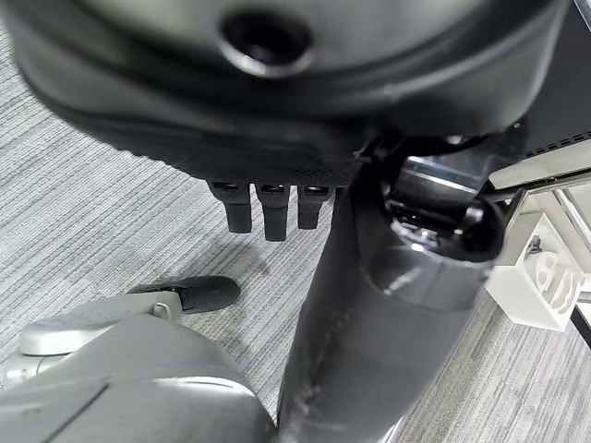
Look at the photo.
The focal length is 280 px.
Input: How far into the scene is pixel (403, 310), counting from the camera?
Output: Approx. 7.0 centimeters
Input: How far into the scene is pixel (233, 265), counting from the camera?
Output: Approx. 61.5 centimeters
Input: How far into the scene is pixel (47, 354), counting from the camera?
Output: Approx. 26.8 centimeters
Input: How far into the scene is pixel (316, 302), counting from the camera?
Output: Approx. 9.3 centimeters
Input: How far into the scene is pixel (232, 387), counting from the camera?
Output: Approx. 16.1 centimeters
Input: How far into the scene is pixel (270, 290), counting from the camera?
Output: Approx. 64.1 centimeters
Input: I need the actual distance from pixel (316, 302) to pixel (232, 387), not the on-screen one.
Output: Approx. 10.5 centimeters
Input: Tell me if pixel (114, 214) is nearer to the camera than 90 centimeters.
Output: Yes
